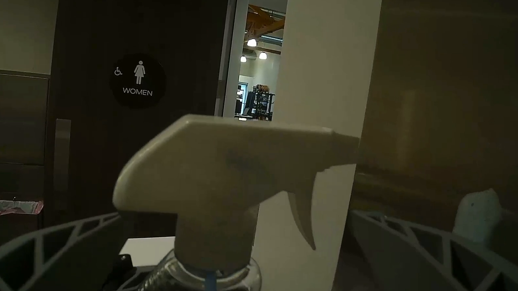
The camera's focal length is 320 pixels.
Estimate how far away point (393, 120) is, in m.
0.24
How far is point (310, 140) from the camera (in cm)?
13.5
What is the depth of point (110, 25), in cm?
160.4
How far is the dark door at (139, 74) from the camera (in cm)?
171.6
